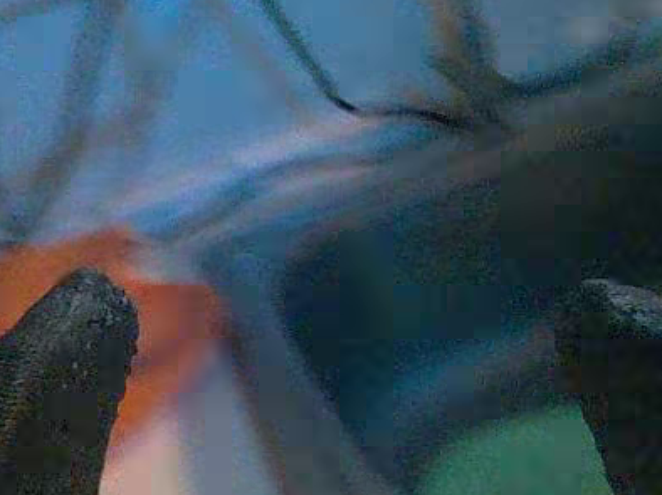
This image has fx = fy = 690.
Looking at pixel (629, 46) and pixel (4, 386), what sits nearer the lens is pixel (4, 386).
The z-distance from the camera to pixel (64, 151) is 20.7 inches.
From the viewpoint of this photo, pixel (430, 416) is 21.5 inches away.
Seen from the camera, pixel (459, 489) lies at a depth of 19.0 inches.
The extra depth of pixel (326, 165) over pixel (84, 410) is 20.1 inches.
